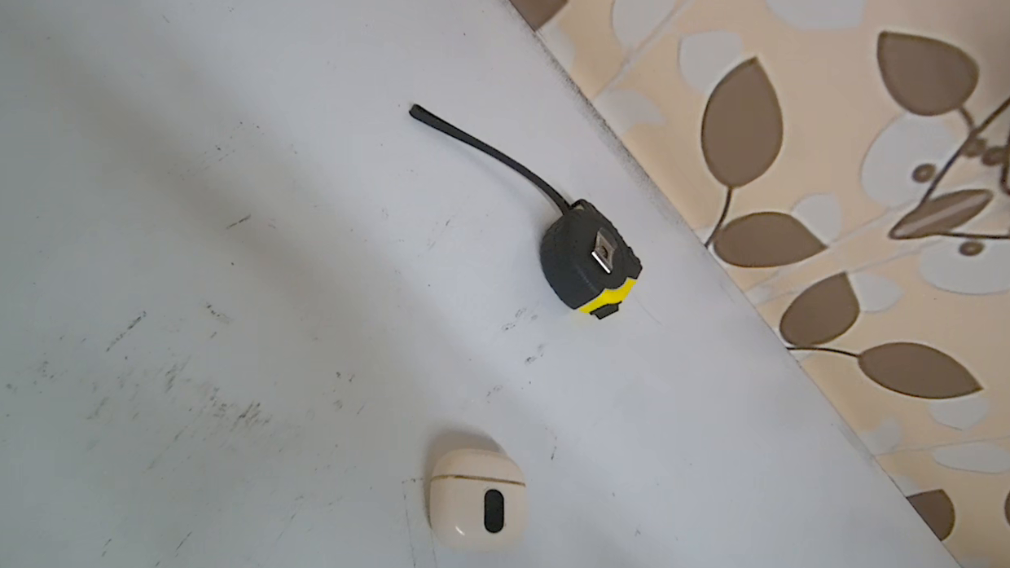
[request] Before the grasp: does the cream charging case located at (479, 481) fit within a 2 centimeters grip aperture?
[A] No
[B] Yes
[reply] A
